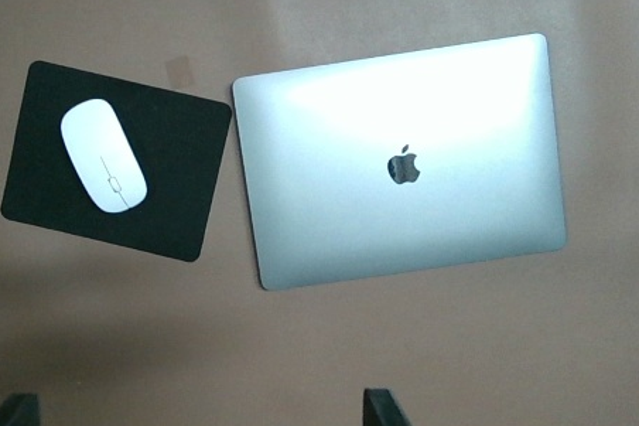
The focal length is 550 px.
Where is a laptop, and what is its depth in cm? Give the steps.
Pixel: (390, 164)
Opposite edges: (246, 186), (556, 140)
Size in pixels = sqrt((556 - 246)**2 + (186 - 140)**2) = 313 px
Real size ~ 30.3 cm
Distance = focal length * real size / size in pixels = 550 * 30.3 / 313 = 53.2 cm
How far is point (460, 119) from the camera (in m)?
0.53
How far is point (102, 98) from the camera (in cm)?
53.7
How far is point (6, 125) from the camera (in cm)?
54.4
